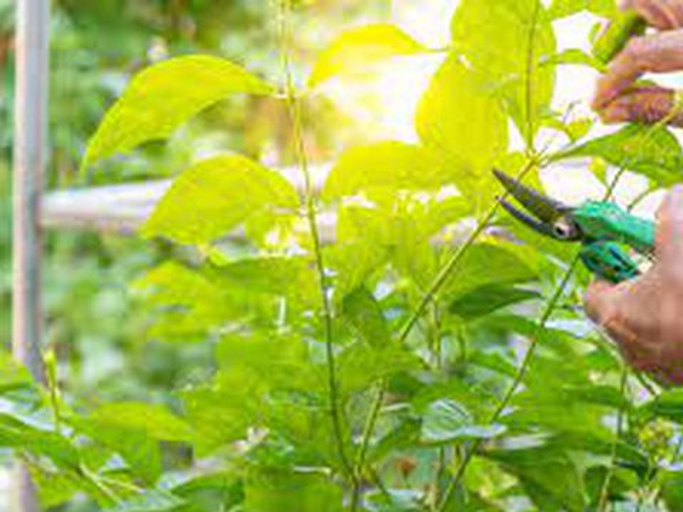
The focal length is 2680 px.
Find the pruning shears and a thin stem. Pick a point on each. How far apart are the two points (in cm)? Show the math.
Pruning shears: pixel (585, 228), depth: about 140.3 cm
Thin stem: pixel (424, 305), depth: about 151.2 cm
Gap in the image plane: about 9.5 cm
Depth gap = 151.2 - 140.3 = 10.9 cm
Distance = sqrt(gap in the image plane^2 + depth gap^2) = sqrt(9.5^2 + 10.9^2) = 14.5 cm
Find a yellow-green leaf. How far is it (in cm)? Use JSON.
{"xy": [168, 101], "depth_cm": 144.0}
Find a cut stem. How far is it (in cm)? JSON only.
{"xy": [514, 382], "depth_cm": 152.6}
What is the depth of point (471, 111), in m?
1.468
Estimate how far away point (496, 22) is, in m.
1.425
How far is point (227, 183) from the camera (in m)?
1.461
